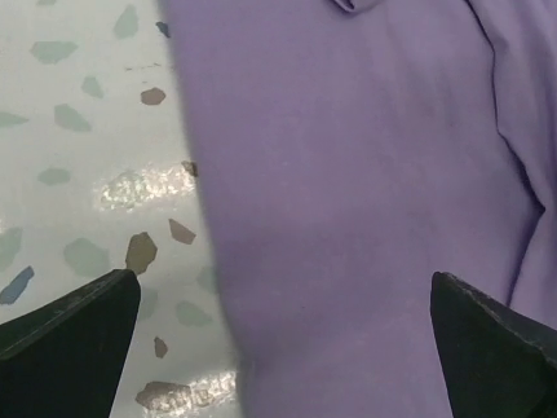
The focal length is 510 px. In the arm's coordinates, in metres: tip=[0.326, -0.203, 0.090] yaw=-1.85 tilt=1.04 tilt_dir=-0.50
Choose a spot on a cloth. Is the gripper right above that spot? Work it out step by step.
Cloth: pixel (396, 109)
Going straight down, the gripper lands at: (228, 283)
Offset right in the image: about 0.083 m
Offset up in the image: about 0.088 m
Image right, in the arm's axes = (cos(yaw), sin(yaw)) = (cos(-1.85), sin(-1.85)) = (-0.276, -0.961)
Image up, in the arm's axes = (-sin(yaw), cos(yaw)) = (0.961, -0.276)
Move = offset right * image right + offset up * image up = 0.083 * (-0.276, -0.961) + 0.088 * (0.961, -0.276) = (0.062, -0.104) m
New position = tip + move = (0.326, -0.203) + (0.062, -0.104) = (0.388, -0.307) m
Distance to move = sqrt(0.062^2 + (-0.104)^2) = 0.121 m
Lined up (within 0.02 m)? 0.121 >= 0.02, so no
